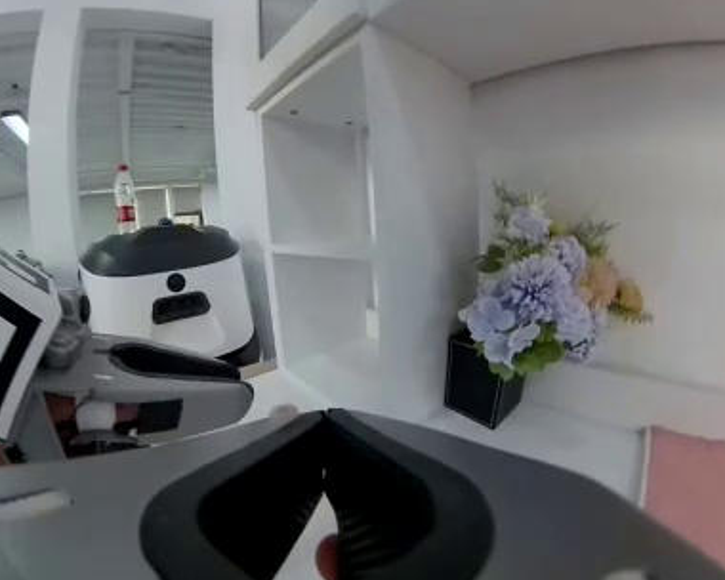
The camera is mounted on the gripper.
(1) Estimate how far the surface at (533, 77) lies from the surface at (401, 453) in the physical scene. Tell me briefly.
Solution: 0.529 m
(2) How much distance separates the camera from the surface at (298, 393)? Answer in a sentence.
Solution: It's about 0.518 m away.
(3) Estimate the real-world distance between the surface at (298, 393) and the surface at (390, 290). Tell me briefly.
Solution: 0.313 m or so.
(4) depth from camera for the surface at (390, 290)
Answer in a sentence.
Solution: The depth is 0.324 m.
